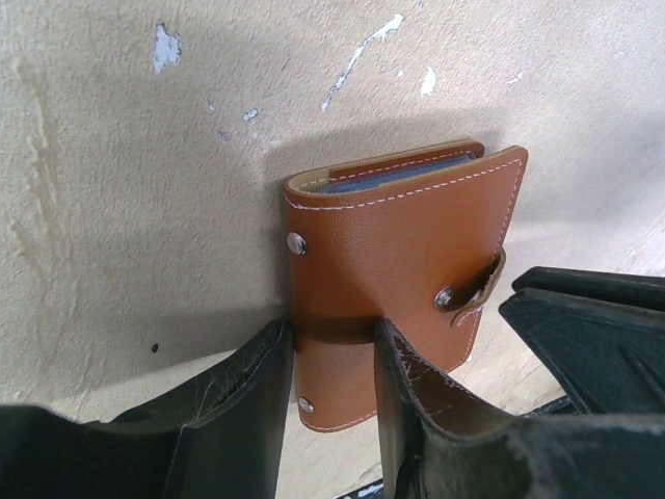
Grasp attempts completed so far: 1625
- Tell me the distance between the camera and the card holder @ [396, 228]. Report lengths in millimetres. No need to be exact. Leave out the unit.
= 124
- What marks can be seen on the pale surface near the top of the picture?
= There are several whitish scuffs or chipped patches on it.
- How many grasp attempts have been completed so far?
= 1625 grasp attempts
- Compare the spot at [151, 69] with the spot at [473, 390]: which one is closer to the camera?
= spot at [151, 69]
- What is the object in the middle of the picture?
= It is a brown leather card holder or small wallet.
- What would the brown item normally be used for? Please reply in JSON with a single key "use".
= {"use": "holding cards"}
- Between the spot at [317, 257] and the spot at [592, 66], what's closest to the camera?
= spot at [317, 257]
